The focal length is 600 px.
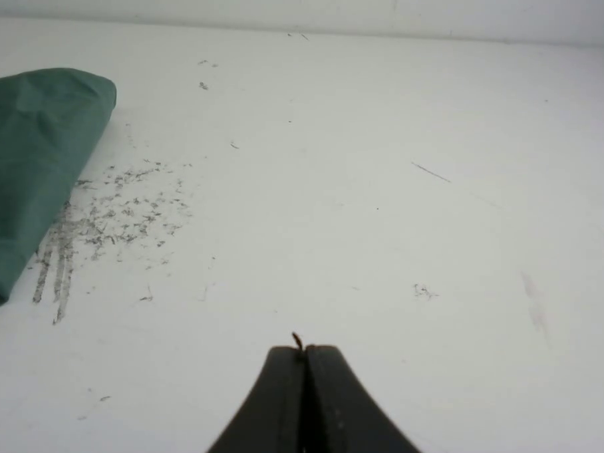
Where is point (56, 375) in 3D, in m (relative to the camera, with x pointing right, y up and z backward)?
(-0.129, -0.078, -0.313)

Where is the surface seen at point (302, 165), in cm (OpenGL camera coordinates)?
(0.0, 5.1, -51.2)

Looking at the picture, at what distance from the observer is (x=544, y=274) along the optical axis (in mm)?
410

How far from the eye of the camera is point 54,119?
446 mm

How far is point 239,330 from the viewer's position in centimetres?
35.0

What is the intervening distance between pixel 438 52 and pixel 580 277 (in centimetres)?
44.4

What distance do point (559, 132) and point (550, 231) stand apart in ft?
0.599

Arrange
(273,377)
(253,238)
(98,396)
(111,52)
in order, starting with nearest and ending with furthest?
(273,377) < (98,396) < (253,238) < (111,52)

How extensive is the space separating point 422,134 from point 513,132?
0.295 feet

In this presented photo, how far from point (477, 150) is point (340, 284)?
237mm

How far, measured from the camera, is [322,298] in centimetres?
37.7

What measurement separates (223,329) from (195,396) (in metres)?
0.050

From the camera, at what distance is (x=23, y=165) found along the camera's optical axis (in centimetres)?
40.5

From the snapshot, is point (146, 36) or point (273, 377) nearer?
point (273, 377)

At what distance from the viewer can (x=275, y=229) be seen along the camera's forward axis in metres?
0.433

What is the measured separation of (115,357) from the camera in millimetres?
326

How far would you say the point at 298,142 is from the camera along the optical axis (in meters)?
0.545

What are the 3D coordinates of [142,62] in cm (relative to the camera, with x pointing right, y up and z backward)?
(-18.3, 18.7, -68.8)

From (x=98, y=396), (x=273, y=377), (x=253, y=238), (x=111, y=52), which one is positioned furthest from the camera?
(x=111, y=52)

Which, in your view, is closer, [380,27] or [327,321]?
[327,321]

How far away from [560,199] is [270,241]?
0.790ft

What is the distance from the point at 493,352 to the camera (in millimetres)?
348

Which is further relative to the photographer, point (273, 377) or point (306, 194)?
point (306, 194)
